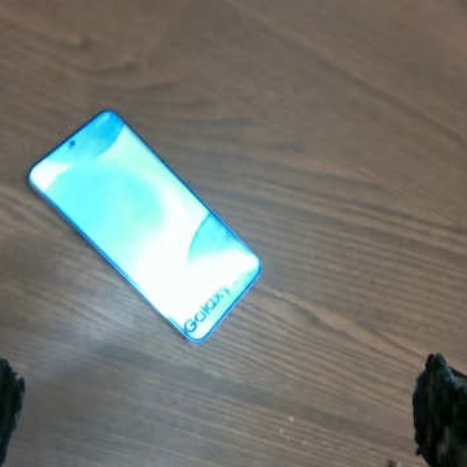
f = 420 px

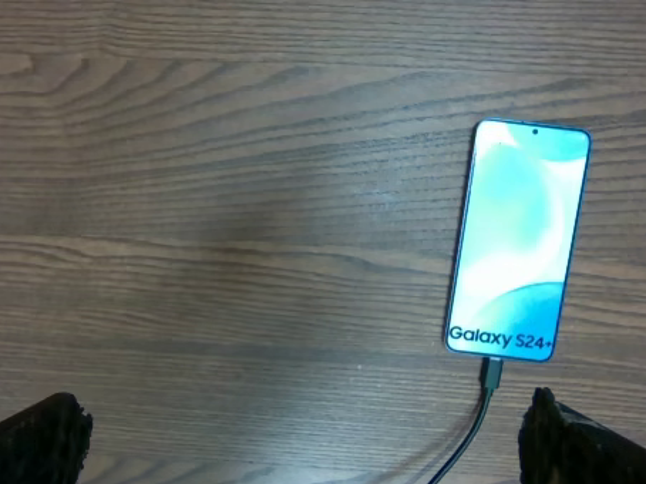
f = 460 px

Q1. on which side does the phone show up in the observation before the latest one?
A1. left

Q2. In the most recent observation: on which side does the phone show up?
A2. right

